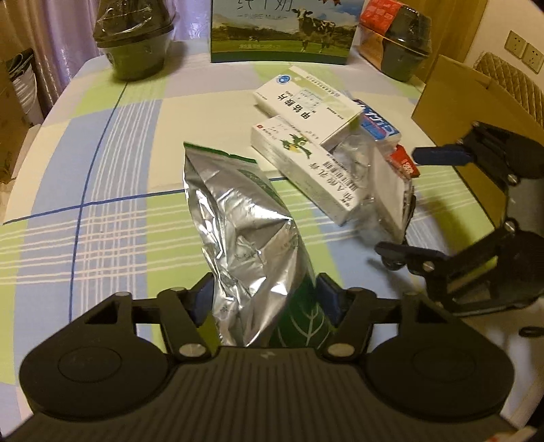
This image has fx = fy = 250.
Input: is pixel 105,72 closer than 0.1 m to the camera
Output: No
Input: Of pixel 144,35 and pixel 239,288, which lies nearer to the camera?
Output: pixel 239,288
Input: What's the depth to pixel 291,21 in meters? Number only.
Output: 0.335
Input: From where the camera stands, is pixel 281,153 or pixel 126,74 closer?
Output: pixel 281,153
